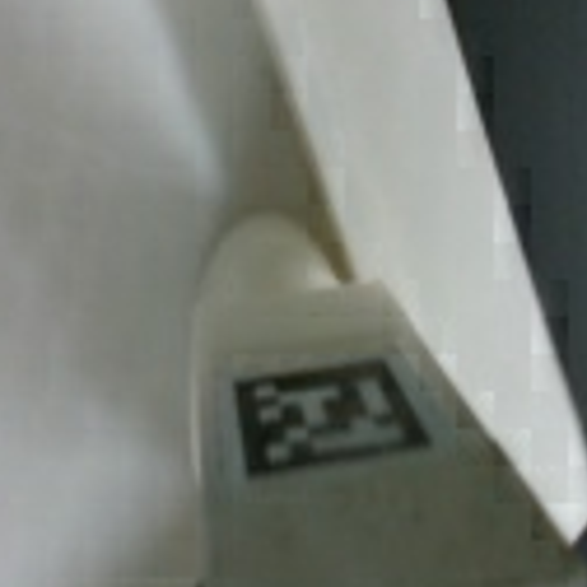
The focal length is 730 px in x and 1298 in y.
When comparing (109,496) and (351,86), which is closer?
(351,86)

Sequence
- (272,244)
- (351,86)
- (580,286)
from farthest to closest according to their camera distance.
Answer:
(580,286), (272,244), (351,86)

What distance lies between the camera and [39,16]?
14.2 cm

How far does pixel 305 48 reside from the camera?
0.121m

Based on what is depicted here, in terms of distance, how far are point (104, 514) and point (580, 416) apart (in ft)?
0.354

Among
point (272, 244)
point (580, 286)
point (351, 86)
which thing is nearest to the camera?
point (351, 86)

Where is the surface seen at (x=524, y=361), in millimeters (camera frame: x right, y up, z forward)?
(42, -7, 134)

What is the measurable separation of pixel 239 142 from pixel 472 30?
0.051 meters

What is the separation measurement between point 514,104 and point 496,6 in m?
0.013

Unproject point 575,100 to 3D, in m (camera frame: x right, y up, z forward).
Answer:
(0.062, 0.024, 0.160)

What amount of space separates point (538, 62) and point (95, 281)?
0.319 feet

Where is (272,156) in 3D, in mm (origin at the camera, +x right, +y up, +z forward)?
(-4, 16, 151)

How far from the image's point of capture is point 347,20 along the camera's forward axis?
0.398 ft

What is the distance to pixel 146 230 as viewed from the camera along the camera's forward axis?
15.0cm

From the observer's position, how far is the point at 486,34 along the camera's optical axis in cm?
15.6

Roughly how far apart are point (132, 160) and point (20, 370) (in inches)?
1.29

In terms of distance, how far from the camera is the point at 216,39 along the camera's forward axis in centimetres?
14.6

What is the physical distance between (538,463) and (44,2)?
10.6 centimetres

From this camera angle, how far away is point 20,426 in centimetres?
15.2

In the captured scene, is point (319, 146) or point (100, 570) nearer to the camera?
point (319, 146)

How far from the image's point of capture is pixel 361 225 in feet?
0.416

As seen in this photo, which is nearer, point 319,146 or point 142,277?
point 319,146

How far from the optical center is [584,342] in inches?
6.63
